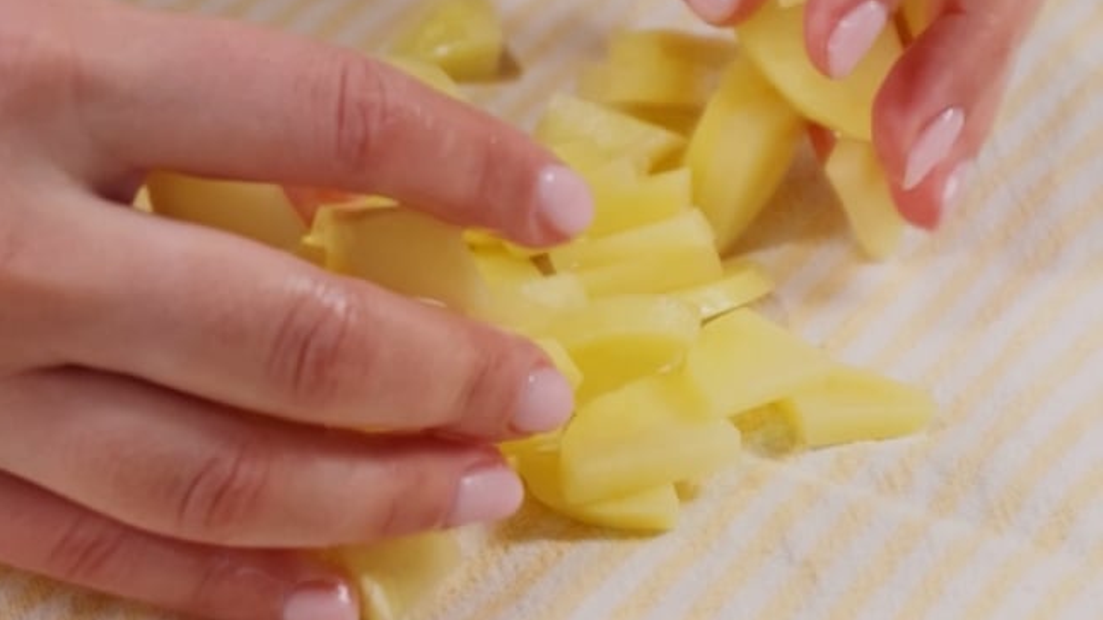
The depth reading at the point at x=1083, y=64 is 474 millimetres.
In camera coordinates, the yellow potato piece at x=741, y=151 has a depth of 435 millimetres.
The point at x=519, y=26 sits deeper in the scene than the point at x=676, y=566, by 89 millimetres.
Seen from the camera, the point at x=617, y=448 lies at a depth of 401 millimetres.
